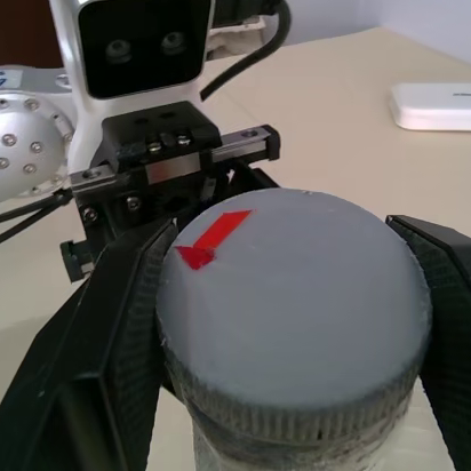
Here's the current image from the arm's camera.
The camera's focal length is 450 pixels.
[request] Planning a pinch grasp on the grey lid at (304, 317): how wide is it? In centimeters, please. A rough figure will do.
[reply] Approximately 5 centimeters.
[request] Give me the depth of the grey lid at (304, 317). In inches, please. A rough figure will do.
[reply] 3 inches, roughly.
